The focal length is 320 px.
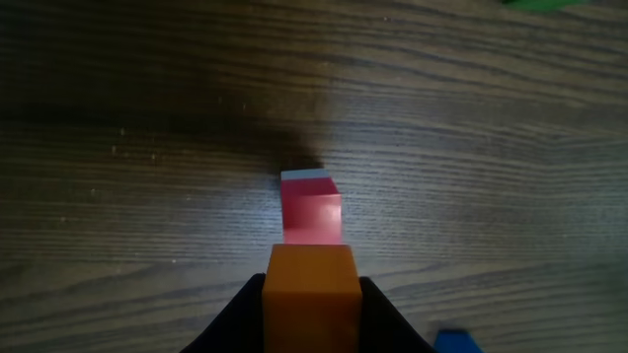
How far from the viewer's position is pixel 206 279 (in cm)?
19.8

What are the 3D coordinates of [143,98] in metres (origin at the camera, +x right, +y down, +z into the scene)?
(-0.089, -0.041, 0.164)

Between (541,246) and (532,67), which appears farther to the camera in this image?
(541,246)

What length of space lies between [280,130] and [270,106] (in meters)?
0.014

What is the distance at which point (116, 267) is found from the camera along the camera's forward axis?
0.615 feet

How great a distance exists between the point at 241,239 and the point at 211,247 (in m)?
0.018

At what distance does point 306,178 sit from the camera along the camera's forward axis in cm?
16.2

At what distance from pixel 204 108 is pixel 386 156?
10.6 cm

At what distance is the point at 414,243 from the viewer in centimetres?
21.1

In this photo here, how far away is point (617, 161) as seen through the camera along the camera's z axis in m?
0.214

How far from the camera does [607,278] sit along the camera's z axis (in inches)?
9.56

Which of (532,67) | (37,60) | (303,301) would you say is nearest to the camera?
(303,301)

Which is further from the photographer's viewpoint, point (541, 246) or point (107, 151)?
point (541, 246)

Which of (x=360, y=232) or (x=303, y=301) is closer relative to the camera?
(x=303, y=301)

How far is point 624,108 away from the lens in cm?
20.4

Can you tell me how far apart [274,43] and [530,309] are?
0.261m

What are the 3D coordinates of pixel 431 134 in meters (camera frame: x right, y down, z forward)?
(0.070, -0.025, 0.191)

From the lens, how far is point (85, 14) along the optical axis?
151 mm

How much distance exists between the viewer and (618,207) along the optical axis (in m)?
0.225

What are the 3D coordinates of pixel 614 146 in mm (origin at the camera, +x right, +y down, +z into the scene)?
(196, -20, 211)

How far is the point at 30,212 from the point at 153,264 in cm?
7.1

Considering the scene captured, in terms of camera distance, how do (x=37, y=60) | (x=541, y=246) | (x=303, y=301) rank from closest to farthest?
(x=303, y=301) < (x=37, y=60) < (x=541, y=246)

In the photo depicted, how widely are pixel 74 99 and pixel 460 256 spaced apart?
0.249 meters
